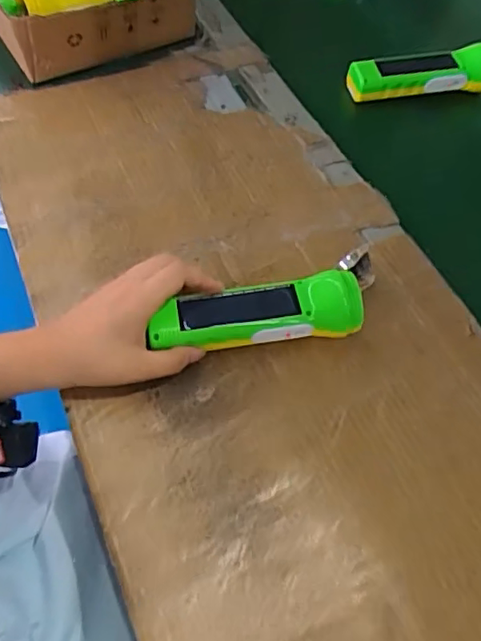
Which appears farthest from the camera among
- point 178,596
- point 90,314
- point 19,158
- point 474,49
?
point 474,49

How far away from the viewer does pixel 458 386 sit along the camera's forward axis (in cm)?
46.3

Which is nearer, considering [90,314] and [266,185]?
[90,314]

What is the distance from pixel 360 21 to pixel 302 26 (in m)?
0.131

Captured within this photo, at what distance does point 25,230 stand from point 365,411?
1.048ft

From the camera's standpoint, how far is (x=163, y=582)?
37.4 centimetres

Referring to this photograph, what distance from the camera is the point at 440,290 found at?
0.513 metres

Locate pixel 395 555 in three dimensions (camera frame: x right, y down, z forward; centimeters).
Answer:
(10.0, 15.1, 39.6)

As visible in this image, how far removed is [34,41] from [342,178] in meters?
0.342

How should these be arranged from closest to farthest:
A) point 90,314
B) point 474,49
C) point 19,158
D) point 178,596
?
point 178,596 → point 90,314 → point 19,158 → point 474,49

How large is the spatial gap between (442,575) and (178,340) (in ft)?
0.761

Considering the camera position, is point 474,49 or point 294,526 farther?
point 474,49

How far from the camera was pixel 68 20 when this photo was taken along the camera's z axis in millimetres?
540

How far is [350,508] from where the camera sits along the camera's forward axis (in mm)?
409

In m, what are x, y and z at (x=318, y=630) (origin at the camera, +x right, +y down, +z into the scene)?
(0.046, 0.186, 0.368)

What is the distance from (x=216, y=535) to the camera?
39.1 cm

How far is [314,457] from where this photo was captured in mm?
425

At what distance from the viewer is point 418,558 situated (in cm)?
39.8

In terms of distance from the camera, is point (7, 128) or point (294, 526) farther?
point (7, 128)

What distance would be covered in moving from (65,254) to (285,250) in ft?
0.645

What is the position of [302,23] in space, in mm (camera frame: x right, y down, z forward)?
(107, -513, 960)

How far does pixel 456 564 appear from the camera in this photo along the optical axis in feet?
1.309

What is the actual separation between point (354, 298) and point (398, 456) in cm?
11.8
